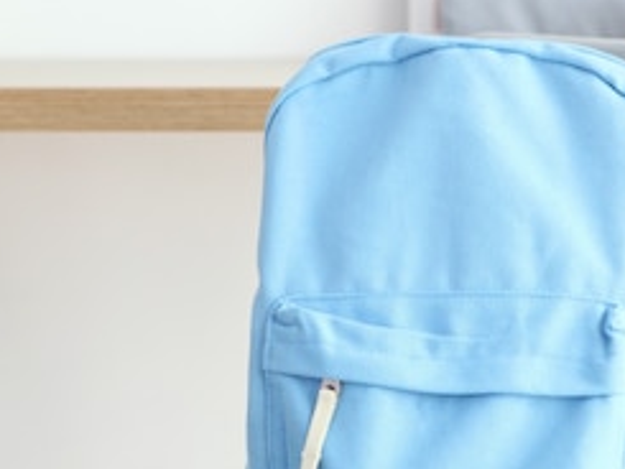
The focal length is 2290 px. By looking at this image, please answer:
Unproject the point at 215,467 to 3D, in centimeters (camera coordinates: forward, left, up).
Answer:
(246, 10, -25)

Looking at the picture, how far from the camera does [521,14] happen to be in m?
2.26

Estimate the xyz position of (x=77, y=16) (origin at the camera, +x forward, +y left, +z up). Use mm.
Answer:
(2405, 247, 229)

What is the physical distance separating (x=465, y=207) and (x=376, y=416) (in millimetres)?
149

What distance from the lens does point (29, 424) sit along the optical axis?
2.47 metres

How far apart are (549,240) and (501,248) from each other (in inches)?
1.2

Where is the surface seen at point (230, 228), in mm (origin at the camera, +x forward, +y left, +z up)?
(2430, 86, 7)

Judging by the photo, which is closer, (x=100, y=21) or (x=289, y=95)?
(x=289, y=95)

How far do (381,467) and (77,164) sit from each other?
3.49 ft

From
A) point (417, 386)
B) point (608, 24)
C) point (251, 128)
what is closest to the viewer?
point (417, 386)

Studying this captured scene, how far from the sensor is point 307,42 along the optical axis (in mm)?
2391

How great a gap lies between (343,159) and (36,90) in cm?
46

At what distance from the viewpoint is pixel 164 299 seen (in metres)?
2.44

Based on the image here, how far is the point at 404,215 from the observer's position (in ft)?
4.90

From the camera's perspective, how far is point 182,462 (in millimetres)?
2462

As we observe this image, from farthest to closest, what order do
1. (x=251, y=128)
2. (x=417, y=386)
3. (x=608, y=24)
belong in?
1. (x=608, y=24)
2. (x=251, y=128)
3. (x=417, y=386)

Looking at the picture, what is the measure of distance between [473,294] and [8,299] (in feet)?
3.50

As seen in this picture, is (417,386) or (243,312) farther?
(243,312)

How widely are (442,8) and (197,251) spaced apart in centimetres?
38

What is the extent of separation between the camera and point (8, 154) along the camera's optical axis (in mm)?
2446

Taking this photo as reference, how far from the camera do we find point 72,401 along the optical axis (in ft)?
8.08

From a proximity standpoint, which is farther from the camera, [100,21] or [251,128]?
[100,21]

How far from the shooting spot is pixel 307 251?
1.50m
